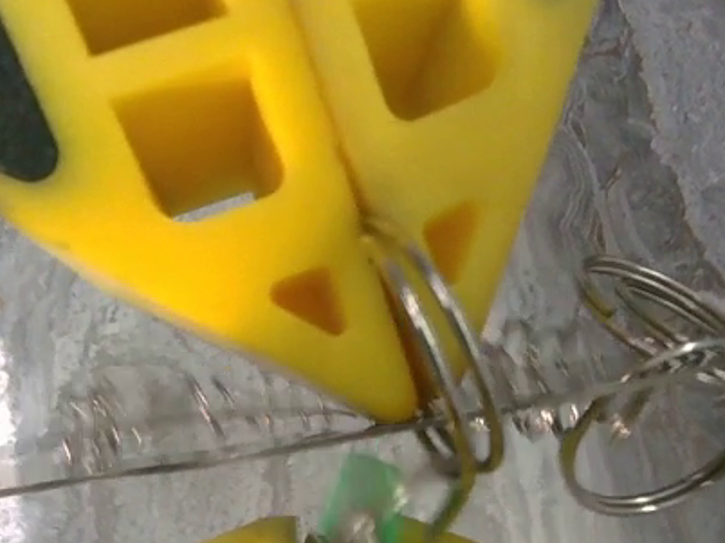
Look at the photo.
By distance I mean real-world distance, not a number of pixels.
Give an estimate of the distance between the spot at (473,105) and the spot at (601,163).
271 mm
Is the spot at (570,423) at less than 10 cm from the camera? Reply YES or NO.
NO
